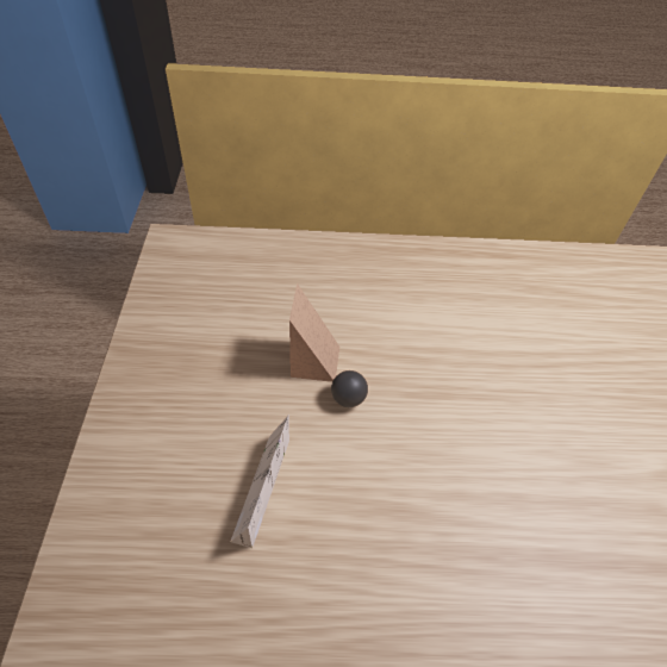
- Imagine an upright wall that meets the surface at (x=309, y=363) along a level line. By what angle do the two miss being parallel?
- around 0 deg
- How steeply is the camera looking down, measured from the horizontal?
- around 51 deg
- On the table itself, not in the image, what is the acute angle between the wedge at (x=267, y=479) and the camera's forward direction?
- around 11 deg
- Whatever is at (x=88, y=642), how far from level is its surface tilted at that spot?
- around 0 deg
